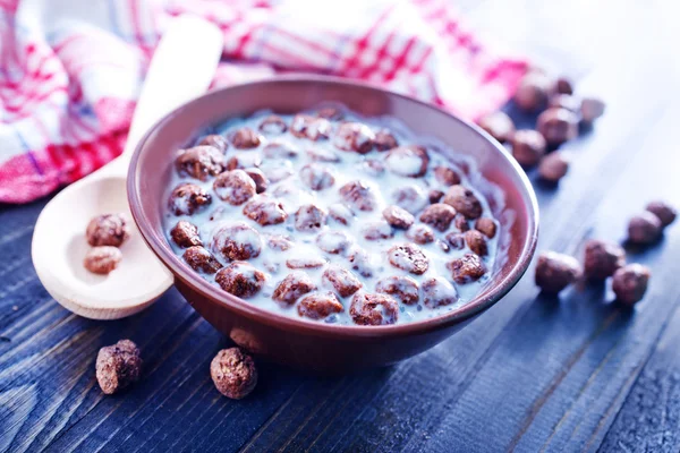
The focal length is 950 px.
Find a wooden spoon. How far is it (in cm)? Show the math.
Position in the image: (109, 190)
Edge pixels: (70, 308), (197, 18)
Size in pixels = sqrt((197 - 70)**2 + (308 - 18)**2) = 317 px
Physical size ~ 11.0 cm
Depth = focal length * physical size / size in pixels = 950 * 11.0 / 317 = 33.0 cm
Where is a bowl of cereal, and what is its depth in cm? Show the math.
Position in the image: (332, 219)
Edge pixels: (128, 188), (533, 249)
Size in pixels = sqrt((533 - 128)**2 + (249 - 188)**2) = 410 px
Physical size ~ 13.4 cm
Depth = focal length * physical size / size in pixels = 950 * 13.4 / 410 = 31.0 cm
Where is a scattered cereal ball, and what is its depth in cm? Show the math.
Position in the image: (118, 366)
Edge pixels: (104, 392), (132, 342)
Size in pixels = sqrt((132 - 104)**2 + (392 - 342)**2) = 57 px
Physical size ~ 1.8 cm
Depth = focal length * physical size / size in pixels = 950 * 1.8 / 57 = 30.0 cm
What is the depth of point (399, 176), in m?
0.337
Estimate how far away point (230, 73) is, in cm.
41.9
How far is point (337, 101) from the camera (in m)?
0.361
